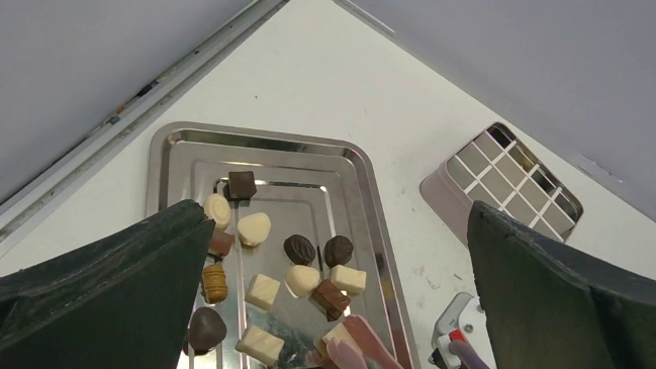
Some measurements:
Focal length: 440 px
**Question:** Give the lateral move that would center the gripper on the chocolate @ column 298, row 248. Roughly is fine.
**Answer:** left: 5 cm

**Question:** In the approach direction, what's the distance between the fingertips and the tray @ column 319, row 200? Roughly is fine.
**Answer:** 20 cm

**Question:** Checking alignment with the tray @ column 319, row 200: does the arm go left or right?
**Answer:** left

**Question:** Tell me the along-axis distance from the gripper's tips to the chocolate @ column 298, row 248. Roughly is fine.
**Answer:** 13 cm

